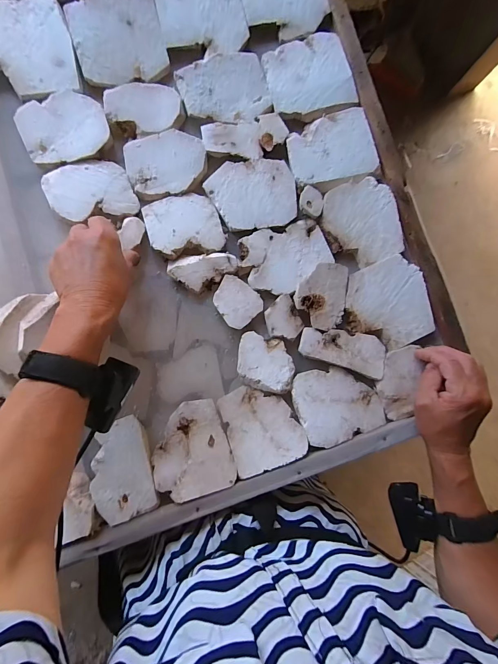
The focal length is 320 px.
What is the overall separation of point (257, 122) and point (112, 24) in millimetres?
214

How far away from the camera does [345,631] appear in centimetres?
19.8

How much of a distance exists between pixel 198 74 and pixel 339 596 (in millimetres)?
567

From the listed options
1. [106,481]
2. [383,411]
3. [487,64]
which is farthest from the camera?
[487,64]

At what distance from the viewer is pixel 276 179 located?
0.42m

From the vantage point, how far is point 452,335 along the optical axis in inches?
16.05

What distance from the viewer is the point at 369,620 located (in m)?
0.20

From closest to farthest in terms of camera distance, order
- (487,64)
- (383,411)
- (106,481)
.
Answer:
(106,481), (383,411), (487,64)

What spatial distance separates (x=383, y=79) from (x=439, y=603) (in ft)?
5.93

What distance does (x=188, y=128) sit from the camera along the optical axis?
0.42 m

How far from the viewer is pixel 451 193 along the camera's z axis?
1438 millimetres

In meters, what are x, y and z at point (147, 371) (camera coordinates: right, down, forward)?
(-0.136, 0.052, 0.427)

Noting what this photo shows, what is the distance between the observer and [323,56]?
430 mm

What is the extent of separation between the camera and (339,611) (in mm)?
213

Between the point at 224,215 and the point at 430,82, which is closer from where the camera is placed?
the point at 224,215

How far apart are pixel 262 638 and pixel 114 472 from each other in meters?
0.23

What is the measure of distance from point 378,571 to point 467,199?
1.64 m

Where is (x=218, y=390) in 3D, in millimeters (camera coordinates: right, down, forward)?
(-40, 77, 426)

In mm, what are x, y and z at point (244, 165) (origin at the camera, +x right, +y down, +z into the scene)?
(-6, -216, 417)

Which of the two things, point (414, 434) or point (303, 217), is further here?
point (303, 217)

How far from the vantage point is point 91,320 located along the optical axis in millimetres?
288

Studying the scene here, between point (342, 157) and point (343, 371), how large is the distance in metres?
0.28

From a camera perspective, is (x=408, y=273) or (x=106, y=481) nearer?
(x=106, y=481)
